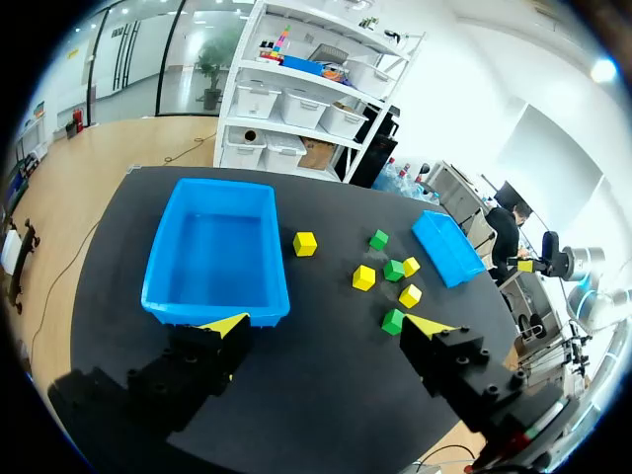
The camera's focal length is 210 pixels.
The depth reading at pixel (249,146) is 127.1 centimeters.
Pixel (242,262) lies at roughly 30.5 centimeters from the camera.
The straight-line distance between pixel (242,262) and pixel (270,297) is 8.1 centimeters.
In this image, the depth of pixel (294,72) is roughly 96.7 centimeters.
